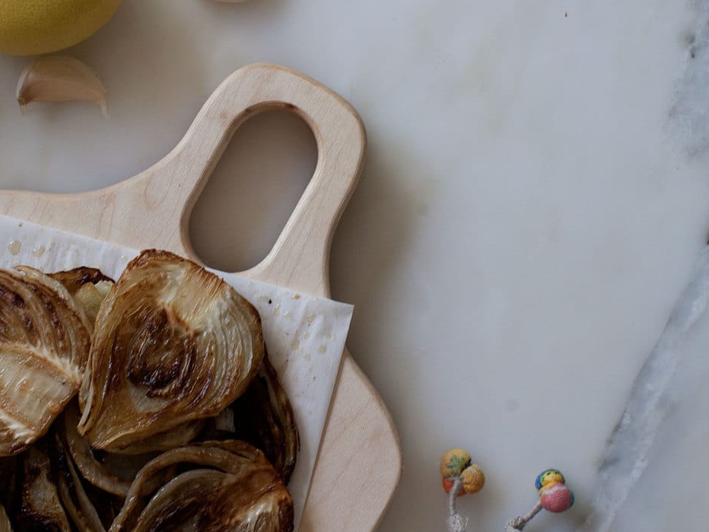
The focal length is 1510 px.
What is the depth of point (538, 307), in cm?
64.2
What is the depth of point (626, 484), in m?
0.640
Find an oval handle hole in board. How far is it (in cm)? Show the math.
Location: (252, 191)
Endpoints: (210, 266), (296, 114)
Size in pixels = sqrt((296 - 210)^2 + (266 - 114)^2) = 175 px
Actual size: about 7.4 cm
Distance = focal length * actual size / size in pixels = 1510 * 7.4 / 175 = 63.9 cm
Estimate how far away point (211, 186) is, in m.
0.640
